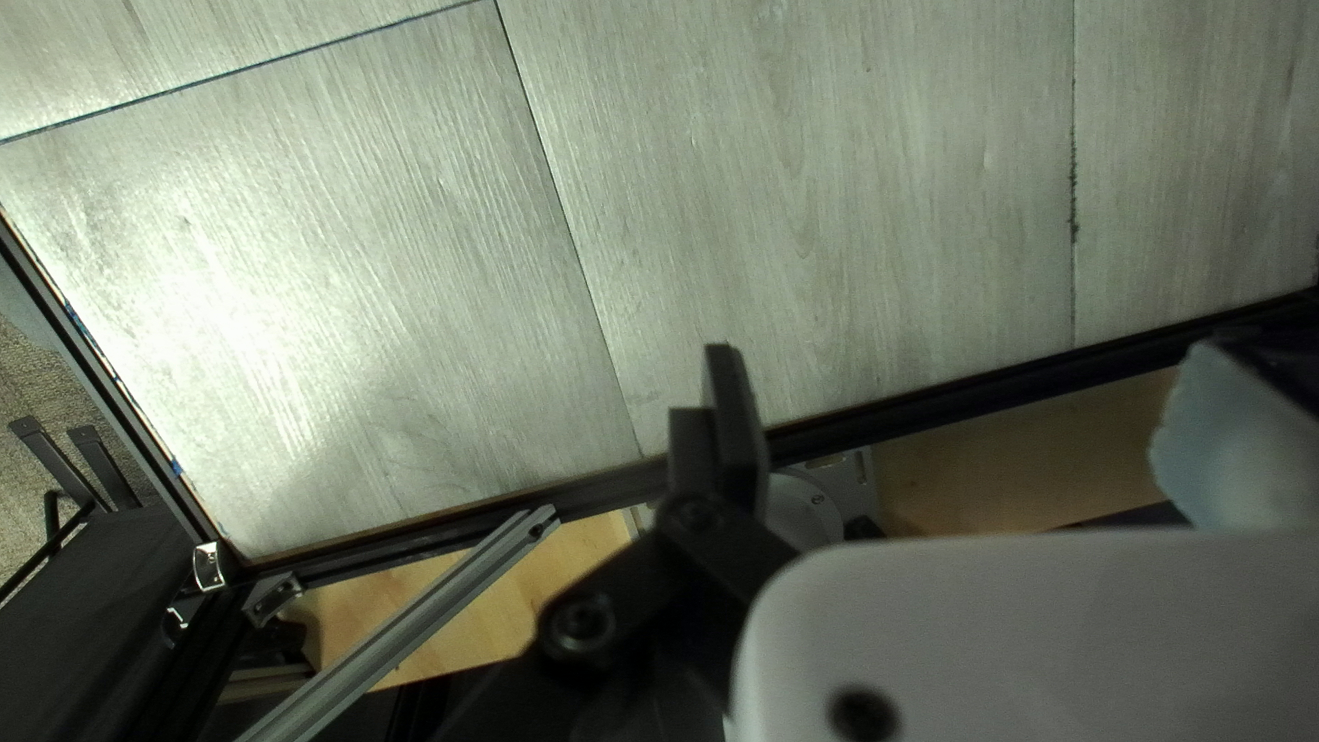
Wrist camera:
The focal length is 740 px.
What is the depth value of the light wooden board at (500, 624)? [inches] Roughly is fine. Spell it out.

Twenty-three inches

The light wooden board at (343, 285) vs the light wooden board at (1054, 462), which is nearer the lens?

The light wooden board at (343, 285)

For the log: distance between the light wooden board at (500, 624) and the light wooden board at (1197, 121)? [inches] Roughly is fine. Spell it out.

Twenty-three inches

